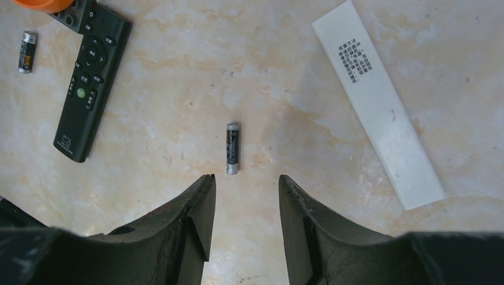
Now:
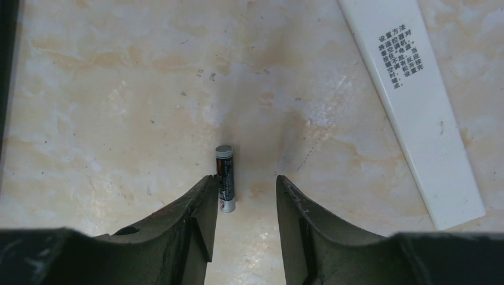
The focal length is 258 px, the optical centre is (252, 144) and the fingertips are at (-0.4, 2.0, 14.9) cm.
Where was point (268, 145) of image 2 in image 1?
[265, 124]
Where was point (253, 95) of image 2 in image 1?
[256, 87]
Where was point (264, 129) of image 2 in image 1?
[262, 112]
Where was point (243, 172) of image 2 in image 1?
[246, 145]
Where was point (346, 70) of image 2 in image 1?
[320, 71]
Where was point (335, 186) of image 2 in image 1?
[316, 162]
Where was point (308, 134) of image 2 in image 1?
[294, 117]
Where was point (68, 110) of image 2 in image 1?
[143, 94]
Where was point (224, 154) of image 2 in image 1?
[232, 127]
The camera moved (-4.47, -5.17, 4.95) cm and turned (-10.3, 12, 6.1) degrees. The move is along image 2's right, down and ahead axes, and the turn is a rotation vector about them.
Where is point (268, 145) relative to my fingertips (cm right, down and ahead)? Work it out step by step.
In image 1: (265, 124)
Lens distortion: small
Corrected for the turn = (265, 124) rotated by (10.3, -12, -6.1) degrees = (205, 77)
Parallax in y = 77 - 145 = -68 px
Pixels from centre = 77 - 144 = -67 px
Depth = (focal length * move down - pixels from centre * move ahead) / parallax = (258 * (-5.17) - (-67) * 4.95) / (-68) = (-1333.86 - (-331.65)) / (-68) = -1002.21 / (-68) = 14.7 cm
Right of the camera = (x - centre x) * depth / focal length = (268 - 252) * 14.7 / 258 = 0.9 cm
Down from the camera = (y - centre y) * depth / focal length = (145 - 144) * 14.7 / 258 = 0.1 cm
Offset = (right, down, depth) - fingertips = (0.9, 0.1, 14.7) - (-0.4, 2.0, 14.9) = (1.3, -1.9, -0.2) cm
Between the fingers? maybe
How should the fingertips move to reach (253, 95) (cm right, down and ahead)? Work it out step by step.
In image 1: (256, 87)
Lens distortion: small
Corrected for the turn = (256, 87) rotated by (10.3, -12, -6.1) degrees = (191, 37)
Parallax in x = 191 - 253 = -62 px
Pixels from centre = 191 - 252 = -61 px
Depth = (focal length * move right - pixels from centre * move ahead) / parallax = (258 * (-4.47) - (-61) * 4.95) / (-62) = (-1153.26 - (-301.95)) / (-62) = -851.31 / (-62) = 13.7 cm
Right of the camera = (x - centre x) * depth / focal length = (253 - 252) * 13.7 / 258 = 0.1 cm
Down from the camera = (y - centre y) * depth / focal length = (95 - 144) * 13.7 / 258 = -2.6 cm
Offset = (right, down, depth) - fingertips = (0.1, -2.6, 13.7) - (-0.4, 2.0, 14.9) = (0.5, -4.6, -1.2) cm
Between the fingers? no
